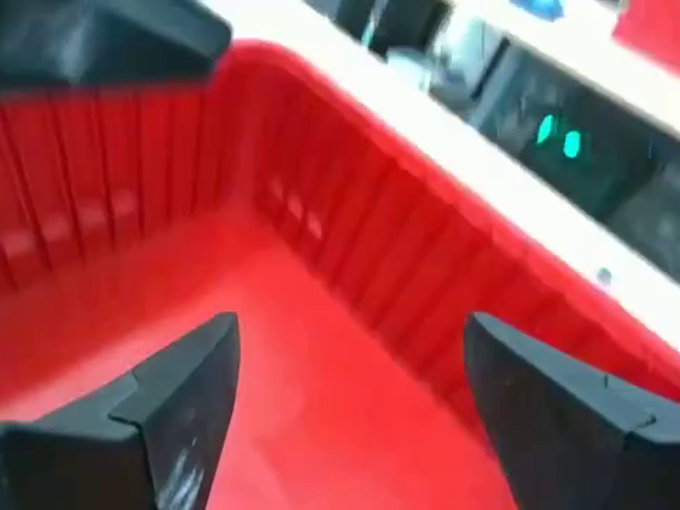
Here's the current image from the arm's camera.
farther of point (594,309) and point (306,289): Point (306,289)
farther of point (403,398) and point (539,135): Point (539,135)
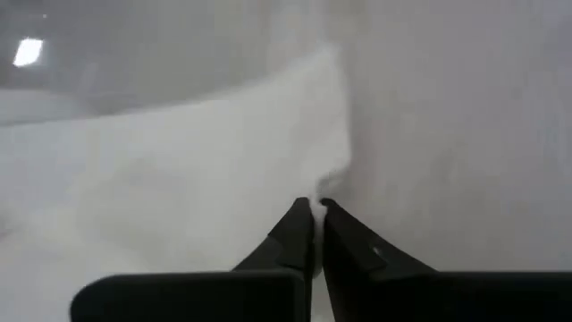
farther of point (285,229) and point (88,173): Point (88,173)
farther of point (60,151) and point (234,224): Point (60,151)
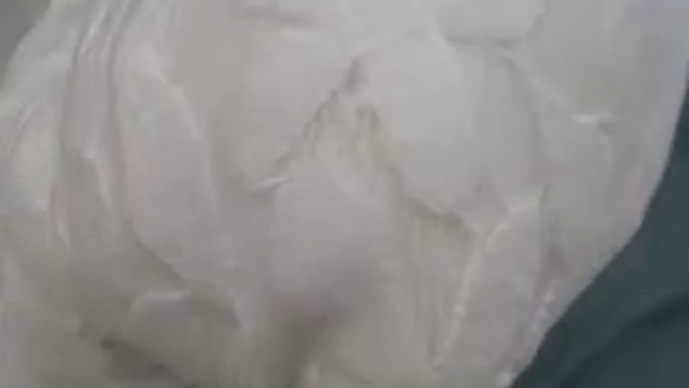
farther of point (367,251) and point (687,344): Point (687,344)
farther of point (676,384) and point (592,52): Point (676,384)
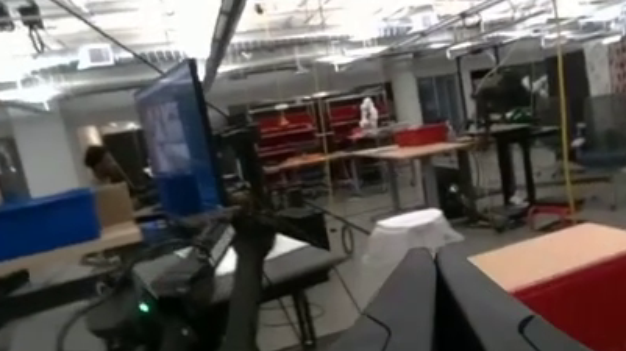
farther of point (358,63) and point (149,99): Point (358,63)
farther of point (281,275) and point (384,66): Point (384,66)
